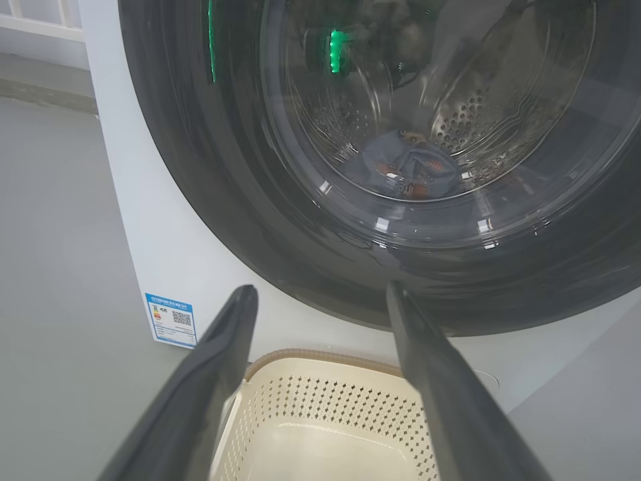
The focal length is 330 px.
Prompt: What's the distance between the point at <578, 371> and the point at <574, 184> (m)? A rough figure will do.
Response: 0.55

Prompt: How far back from the lens is the point at <207, 72> (m)? A rough figure will do.
Response: 0.24

Prompt: Can you tell if the point at <537, 416> is closer to the camera than the point at <578, 371>? (yes/no)
Response: Yes

Prompt: camera to the point at <574, 184> longer than camera to the point at <320, 320>? (yes/no)
Response: No

Prompt: Less than 0.3 m between the lens and the point at <160, 73>? (yes/no)
Response: Yes

Prompt: Give me the depth of the point at <551, 401>. Answer in m. A rough figure will do.
Response: 0.55

Prompt: Give me the direct distance from the point at <160, 73> to the point at <207, 72>. Answer in m. A rough figure will do.
Response: 0.04

